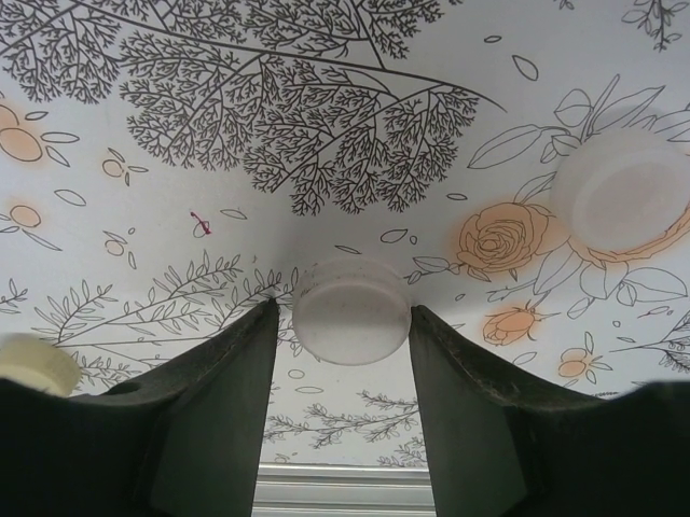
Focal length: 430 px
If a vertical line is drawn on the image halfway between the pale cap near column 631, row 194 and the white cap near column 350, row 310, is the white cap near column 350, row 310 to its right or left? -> left
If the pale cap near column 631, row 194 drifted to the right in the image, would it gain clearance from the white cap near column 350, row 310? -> yes
